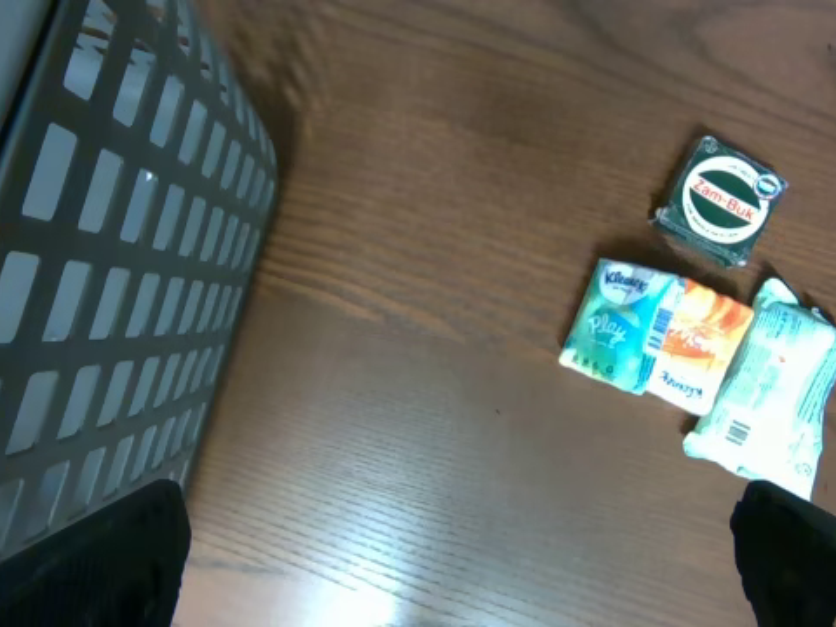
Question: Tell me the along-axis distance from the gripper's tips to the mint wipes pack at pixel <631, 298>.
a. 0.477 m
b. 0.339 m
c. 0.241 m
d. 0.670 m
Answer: c

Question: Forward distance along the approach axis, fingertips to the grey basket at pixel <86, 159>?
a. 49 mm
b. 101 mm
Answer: b

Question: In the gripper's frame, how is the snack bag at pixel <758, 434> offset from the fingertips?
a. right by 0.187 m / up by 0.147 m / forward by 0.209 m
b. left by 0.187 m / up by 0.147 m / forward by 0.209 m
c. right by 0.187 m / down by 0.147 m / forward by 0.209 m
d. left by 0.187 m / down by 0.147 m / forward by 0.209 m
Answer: c

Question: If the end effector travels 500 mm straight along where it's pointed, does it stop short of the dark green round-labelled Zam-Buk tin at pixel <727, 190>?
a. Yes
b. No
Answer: b

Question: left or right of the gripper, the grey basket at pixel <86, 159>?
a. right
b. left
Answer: b

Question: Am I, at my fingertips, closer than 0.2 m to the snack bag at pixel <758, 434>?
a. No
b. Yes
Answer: a

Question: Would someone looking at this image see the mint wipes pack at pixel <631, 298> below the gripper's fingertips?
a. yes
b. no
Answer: b

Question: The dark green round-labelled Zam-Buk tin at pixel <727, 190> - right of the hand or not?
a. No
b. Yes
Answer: b

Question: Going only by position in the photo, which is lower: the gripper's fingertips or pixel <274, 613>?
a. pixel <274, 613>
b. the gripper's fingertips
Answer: a

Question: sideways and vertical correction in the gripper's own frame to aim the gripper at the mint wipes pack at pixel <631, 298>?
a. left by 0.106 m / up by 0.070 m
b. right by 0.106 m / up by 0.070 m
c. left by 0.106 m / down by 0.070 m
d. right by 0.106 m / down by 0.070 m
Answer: d

